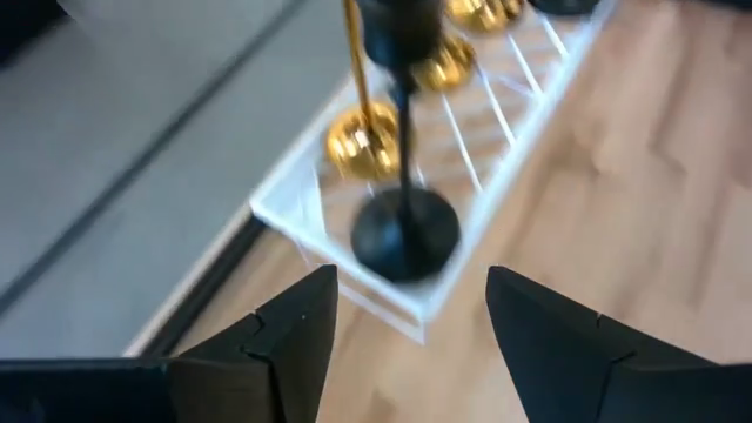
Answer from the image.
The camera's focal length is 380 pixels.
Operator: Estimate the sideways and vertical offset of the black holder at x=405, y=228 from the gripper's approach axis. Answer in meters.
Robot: right 0.007 m, down 0.037 m
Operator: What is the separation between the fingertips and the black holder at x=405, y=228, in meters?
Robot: approx 0.138 m
